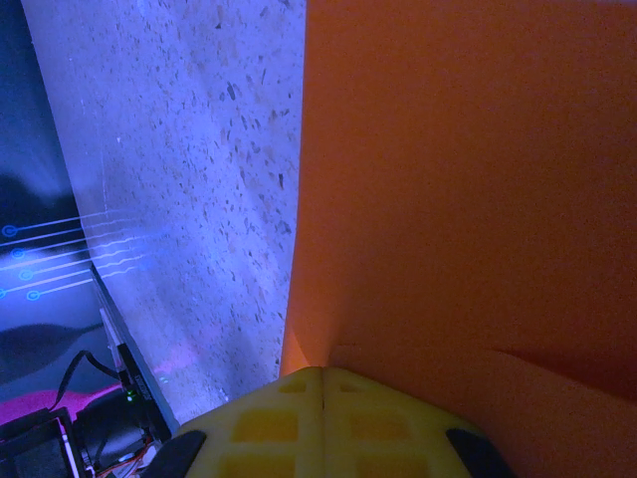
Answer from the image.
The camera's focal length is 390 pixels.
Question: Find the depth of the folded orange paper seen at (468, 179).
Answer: around 5.3 cm

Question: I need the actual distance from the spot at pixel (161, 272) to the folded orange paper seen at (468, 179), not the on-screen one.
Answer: around 18.8 cm

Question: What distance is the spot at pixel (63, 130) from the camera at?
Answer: around 40.7 cm

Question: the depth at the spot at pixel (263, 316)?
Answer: around 11.4 cm

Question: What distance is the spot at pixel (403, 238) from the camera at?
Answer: around 6.4 cm

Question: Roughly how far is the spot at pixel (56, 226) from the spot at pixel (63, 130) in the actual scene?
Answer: around 25.0 cm

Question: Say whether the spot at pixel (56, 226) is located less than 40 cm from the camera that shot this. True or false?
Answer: false

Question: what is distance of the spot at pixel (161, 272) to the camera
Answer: around 20.8 cm

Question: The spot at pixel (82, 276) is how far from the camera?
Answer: around 64.2 cm

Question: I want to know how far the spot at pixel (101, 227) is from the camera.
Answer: around 37.6 cm

